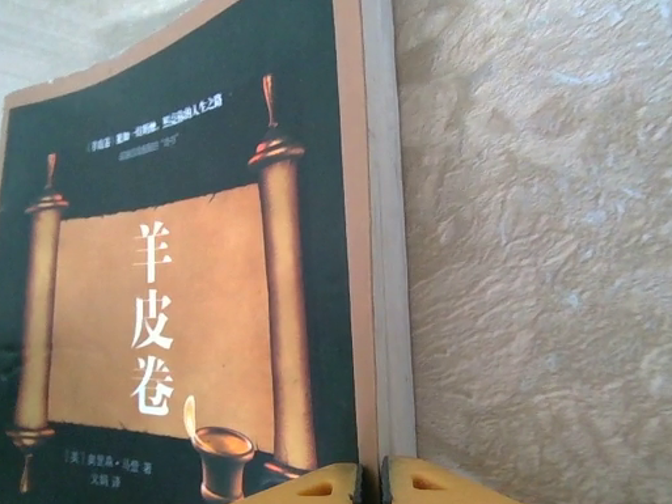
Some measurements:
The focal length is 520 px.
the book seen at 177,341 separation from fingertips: 6.4 centimeters
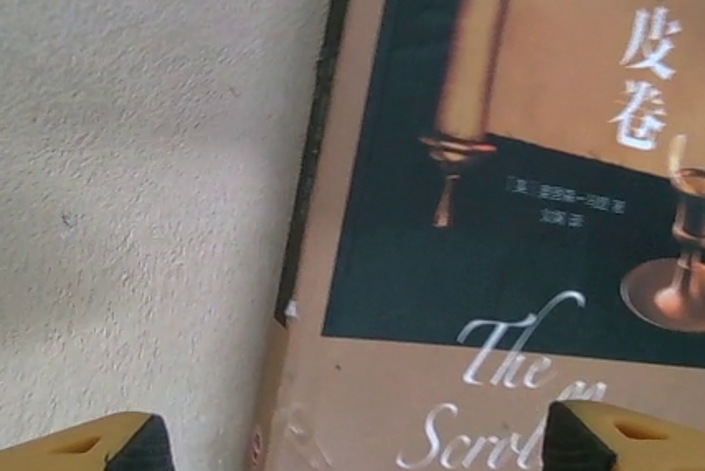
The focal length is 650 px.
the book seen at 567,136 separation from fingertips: 7.9 centimeters
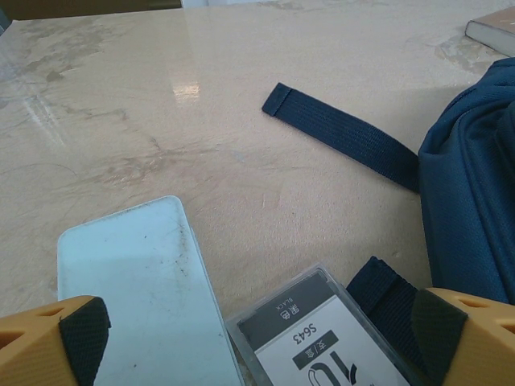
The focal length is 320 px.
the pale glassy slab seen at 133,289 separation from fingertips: 6.9 centimeters
